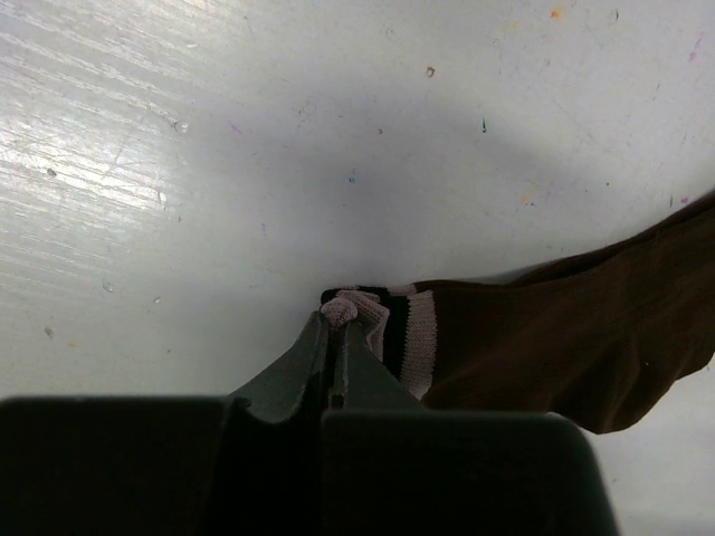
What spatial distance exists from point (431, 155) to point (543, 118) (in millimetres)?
41

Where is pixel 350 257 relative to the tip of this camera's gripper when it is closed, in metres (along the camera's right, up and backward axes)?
(0.004, 0.022, -0.001)

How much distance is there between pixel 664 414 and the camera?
232 mm

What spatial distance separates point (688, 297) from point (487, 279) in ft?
0.306

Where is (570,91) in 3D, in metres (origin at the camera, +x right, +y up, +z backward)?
(0.072, 0.060, -0.145)

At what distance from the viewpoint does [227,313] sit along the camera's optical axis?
14.8cm

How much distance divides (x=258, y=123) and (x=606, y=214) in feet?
0.441

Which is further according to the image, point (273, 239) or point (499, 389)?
point (499, 389)

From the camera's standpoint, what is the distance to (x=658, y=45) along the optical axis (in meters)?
0.146

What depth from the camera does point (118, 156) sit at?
12.1cm

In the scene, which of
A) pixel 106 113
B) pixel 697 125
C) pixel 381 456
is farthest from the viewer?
pixel 697 125

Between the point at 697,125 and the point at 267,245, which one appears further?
the point at 697,125

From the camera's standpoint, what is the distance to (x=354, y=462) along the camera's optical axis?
0.103 ft

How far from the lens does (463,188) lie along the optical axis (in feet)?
0.493

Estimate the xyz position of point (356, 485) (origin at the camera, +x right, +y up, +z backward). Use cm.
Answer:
(0.0, -1.5, -3.0)

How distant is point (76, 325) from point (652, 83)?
0.210 meters

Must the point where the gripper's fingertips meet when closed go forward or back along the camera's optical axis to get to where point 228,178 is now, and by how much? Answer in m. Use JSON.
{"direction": "back", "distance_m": 0.019}

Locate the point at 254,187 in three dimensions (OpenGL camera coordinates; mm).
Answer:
(-31, 26, -133)

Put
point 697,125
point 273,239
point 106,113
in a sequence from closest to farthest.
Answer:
point 106,113
point 273,239
point 697,125

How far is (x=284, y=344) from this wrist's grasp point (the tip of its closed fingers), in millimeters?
24

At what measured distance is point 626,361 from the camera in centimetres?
18.7

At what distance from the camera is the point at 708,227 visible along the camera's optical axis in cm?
17.5

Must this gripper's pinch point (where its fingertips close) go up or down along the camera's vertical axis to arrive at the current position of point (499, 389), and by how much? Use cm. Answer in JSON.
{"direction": "down", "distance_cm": 3.2}

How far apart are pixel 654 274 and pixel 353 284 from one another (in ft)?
0.408

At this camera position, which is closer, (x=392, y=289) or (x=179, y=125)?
(x=179, y=125)

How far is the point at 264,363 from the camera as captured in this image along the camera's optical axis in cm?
16.0

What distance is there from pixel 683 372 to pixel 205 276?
0.710ft
